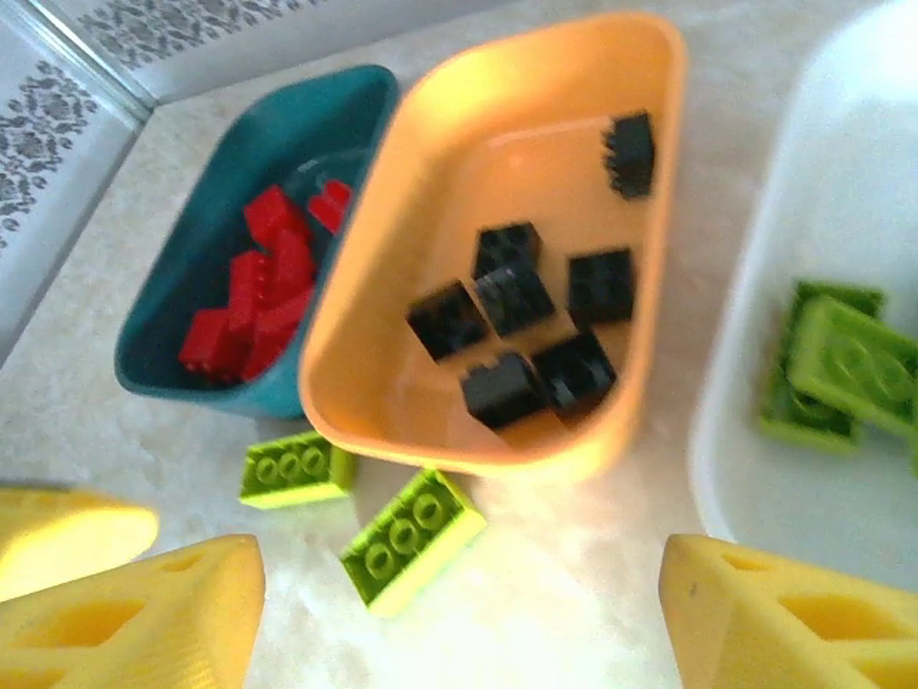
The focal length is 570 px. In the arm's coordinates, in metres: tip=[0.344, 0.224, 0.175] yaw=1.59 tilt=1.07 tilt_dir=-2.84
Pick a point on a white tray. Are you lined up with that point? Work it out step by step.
White tray: at (861, 172)
Where the gripper would land if lowered straight down: (650, 636)
Error right in the image ~ 0.130 m
Error up in the image ~ 0.184 m
Image right, in the arm's axes = (cos(yaw), sin(yaw)) = (cos(1.59), sin(1.59)) = (-0.019, 1.000)
Image up, in the arm's axes = (-sin(yaw), cos(yaw)) = (-1.000, -0.019)
Move = error right * image right + error up * image up = 0.130 * (-0.019, 1.000) + 0.184 * (-1.000, -0.019) = (-0.186, 0.127) m
New position = tip + move = (0.344, 0.224) + (-0.186, 0.127) = (0.158, 0.351) m
Length of the move = sqrt((-0.186)**2 + 0.127**2) = 0.225 m
Lined up (within 0.02 m)? 0.225 >= 0.02, so no
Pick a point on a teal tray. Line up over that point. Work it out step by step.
Teal tray: at (294, 137)
Where the gripper would land if lowered straight down: (650, 636)
Error right in the image ~ -0.198 m
Error up in the image ~ 0.352 m
Image right, in the arm's axes = (cos(yaw), sin(yaw)) = (cos(1.59), sin(1.59)) = (-0.019, 1.000)
Image up, in the arm's axes = (-sin(yaw), cos(yaw)) = (-1.000, -0.019)
Move = error right * image right + error up * image up = -0.198 * (-0.019, 1.000) + 0.352 * (-1.000, -0.019) = (-0.348, -0.205) m
New position = tip + move = (0.344, 0.224) + (-0.348, -0.205) = (-0.004, 0.019) m
Length of the move = sqrt((-0.348)**2 + (-0.205)**2) = 0.404 m
Lined up before moving (within 0.02 m)? 0.404 >= 0.02, so no
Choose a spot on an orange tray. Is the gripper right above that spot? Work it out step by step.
Orange tray: at (574, 101)
Where the gripper would land if lowered straight down: (650, 636)
Error right in the image ~ 0.012 m, ignoring height (the point only appears left of the landing spot because of the viewpoint)
Error up in the image ~ 0.281 m
Image right, in the arm's axes = (cos(yaw), sin(yaw)) = (cos(1.59), sin(1.59)) = (-0.019, 1.000)
Image up, in the arm's axes = (-sin(yaw), cos(yaw)) = (-1.000, -0.019)
Move = error right * image right + error up * image up = 0.012 * (-0.019, 1.000) + 0.281 * (-1.000, -0.019) = (-0.281, 0.007) m
New position = tip + move = (0.344, 0.224) + (-0.281, 0.007) = (0.063, 0.231) m
Length of the move = sqrt((-0.281)**2 + 0.007**2) = 0.281 m
Lined up (within 0.02 m)? 0.281 >= 0.02, so no
